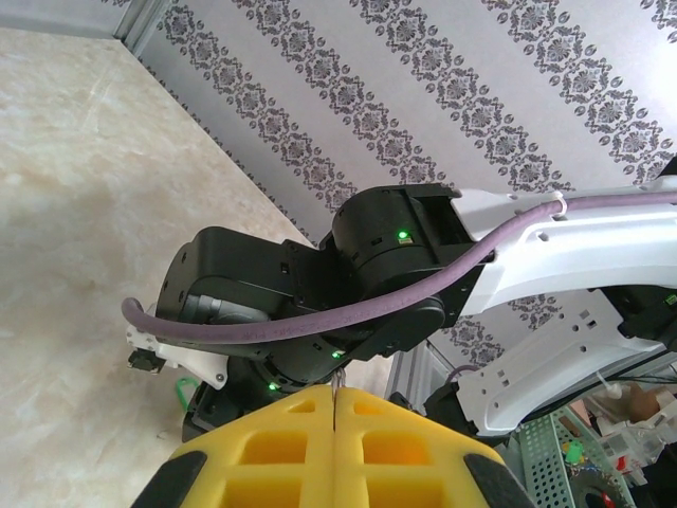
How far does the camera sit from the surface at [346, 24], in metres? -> Around 0.66 metres.
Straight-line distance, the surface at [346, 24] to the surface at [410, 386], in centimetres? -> Roughly 59 centimetres in a straight line.
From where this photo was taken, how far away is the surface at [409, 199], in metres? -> Roughly 0.24 metres.
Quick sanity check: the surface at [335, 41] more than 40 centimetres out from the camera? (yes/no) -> Yes.
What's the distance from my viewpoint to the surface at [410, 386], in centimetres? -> 68 centimetres.
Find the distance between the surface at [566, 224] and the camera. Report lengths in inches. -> Around 9 inches.
